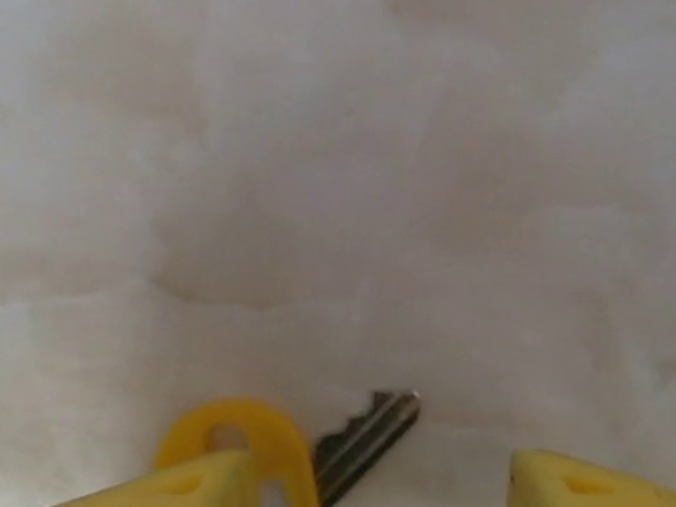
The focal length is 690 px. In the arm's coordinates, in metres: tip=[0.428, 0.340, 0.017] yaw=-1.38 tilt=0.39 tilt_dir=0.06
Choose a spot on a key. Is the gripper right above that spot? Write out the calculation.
Key: pixel (366, 434)
Where the gripper would land: (382, 464)
Error right in the image: about -0.002 m
Error up in the image: about 0.004 m
Image right, in the arm's axes = (cos(yaw), sin(yaw)) = (cos(-1.38), sin(-1.38)) = (0.190, -0.982)
Image up, in the arm's axes = (-sin(yaw), cos(yaw)) = (0.982, 0.190)
Move = error right * image right + error up * image up = -0.002 * (0.190, -0.982) + 0.004 * (0.982, 0.190) = (0.004, 0.003) m
New position = tip + move = (0.428, 0.340) + (0.004, 0.003) = (0.432, 0.343) m
Distance to move = sqrt(0.004^2 + 0.003^2) = 0.005 m
Lined up (within 0.02 m)? 0.005 < 0.02, so yes
